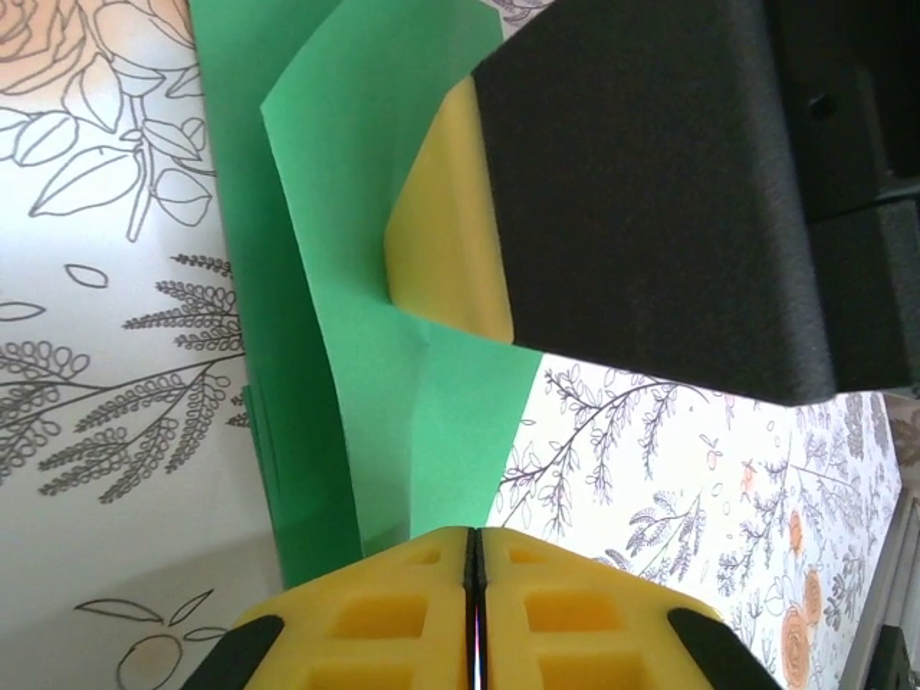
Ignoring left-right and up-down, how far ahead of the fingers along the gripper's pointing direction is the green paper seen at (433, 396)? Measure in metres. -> Approx. 0.036 metres.
